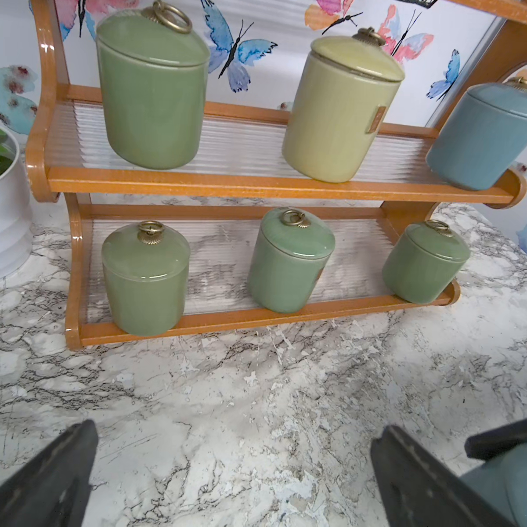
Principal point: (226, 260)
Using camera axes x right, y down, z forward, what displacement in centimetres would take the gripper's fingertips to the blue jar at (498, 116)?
[24.7, -18.3, 17.9]

